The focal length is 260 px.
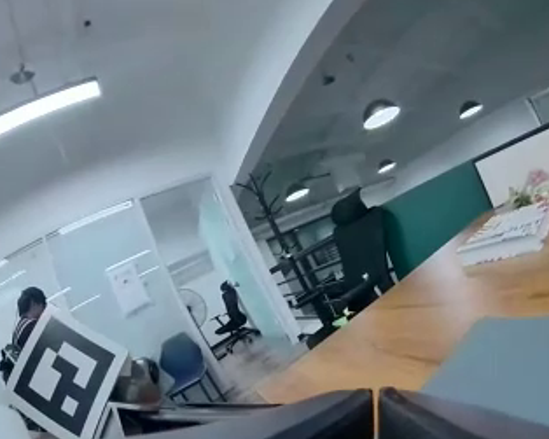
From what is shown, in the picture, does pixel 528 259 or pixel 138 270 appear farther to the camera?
pixel 138 270

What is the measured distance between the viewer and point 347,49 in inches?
124.41

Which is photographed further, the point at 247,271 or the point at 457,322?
the point at 247,271

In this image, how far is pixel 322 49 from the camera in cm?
164.9

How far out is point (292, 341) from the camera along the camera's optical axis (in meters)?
3.02

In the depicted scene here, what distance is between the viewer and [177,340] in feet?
8.17

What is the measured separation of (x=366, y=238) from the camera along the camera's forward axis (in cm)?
144.1

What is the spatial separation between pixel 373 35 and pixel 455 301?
3807 millimetres

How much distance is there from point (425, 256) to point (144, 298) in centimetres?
264.3

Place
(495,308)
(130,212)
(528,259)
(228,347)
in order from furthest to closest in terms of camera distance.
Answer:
(228,347)
(130,212)
(528,259)
(495,308)

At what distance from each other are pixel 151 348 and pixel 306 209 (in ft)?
11.13

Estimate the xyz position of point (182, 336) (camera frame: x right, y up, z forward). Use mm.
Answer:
(-935, -1081, 2513)

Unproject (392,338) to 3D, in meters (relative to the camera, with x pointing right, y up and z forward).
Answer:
(0.157, -0.167, 0.319)

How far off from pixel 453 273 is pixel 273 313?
292.8 cm

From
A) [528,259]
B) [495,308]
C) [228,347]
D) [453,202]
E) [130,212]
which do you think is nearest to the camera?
[495,308]

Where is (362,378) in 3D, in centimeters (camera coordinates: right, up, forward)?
(9.3, -18.8, 26.6)

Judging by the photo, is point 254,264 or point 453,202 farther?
point 254,264

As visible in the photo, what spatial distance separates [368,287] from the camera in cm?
133.4

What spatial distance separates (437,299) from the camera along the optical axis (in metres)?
0.35

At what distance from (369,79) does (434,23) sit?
1.26 meters

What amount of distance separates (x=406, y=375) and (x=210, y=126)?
3562mm

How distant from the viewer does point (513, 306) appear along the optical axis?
207 millimetres

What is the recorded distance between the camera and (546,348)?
119 mm
